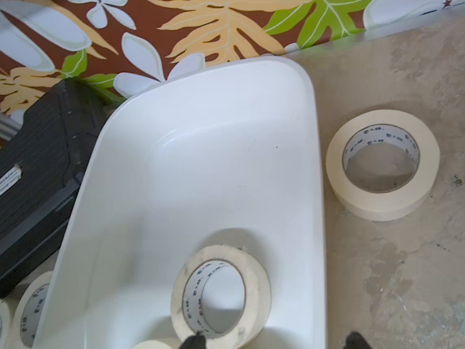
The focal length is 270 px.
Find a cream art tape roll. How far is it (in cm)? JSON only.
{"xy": [393, 127], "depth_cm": 31.2}
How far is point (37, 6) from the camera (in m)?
0.428
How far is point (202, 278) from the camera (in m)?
0.349
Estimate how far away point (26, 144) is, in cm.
49.5
